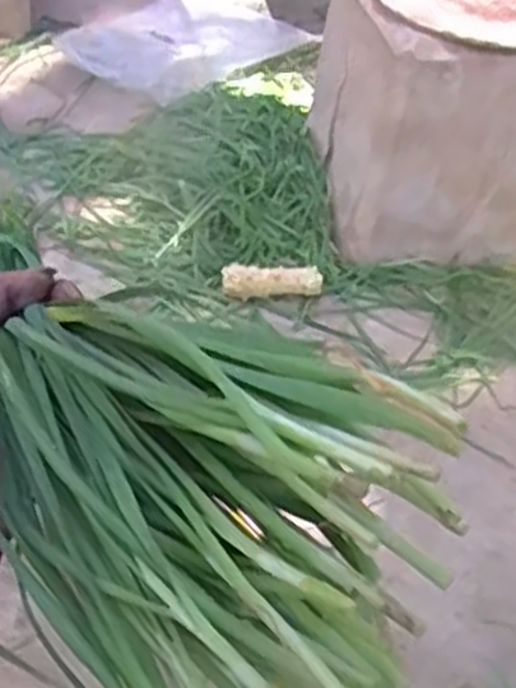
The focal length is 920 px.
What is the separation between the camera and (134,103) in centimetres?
159.6

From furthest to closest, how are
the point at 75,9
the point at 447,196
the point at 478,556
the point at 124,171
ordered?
the point at 75,9 → the point at 124,171 → the point at 447,196 → the point at 478,556

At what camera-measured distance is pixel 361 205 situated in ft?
3.97

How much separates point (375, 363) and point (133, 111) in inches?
28.34

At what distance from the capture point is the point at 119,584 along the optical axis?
0.28m

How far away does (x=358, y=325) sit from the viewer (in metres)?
1.16

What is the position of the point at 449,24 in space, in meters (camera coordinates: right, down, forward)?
(0.208, -0.350, 1.059)

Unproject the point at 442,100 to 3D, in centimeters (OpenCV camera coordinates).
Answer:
(21.1, -27.9, 110.2)

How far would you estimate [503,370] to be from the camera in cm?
113.4

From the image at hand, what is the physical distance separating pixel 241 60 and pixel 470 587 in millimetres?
1043

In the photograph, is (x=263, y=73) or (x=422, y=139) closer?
(x=422, y=139)

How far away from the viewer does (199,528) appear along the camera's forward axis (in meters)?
0.26

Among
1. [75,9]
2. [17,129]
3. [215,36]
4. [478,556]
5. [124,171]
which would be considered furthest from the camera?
[75,9]

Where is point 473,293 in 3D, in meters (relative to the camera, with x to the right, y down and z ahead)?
(0.278, -0.064, 1.230)

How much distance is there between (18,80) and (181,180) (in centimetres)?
54.2

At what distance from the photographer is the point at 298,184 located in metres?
1.28

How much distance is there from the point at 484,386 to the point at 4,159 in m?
0.82

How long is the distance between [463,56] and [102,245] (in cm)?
52.9

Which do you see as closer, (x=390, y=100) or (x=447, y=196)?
(x=390, y=100)

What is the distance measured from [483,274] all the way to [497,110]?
228 mm

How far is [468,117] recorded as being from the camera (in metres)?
1.13

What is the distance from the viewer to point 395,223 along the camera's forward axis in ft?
4.03
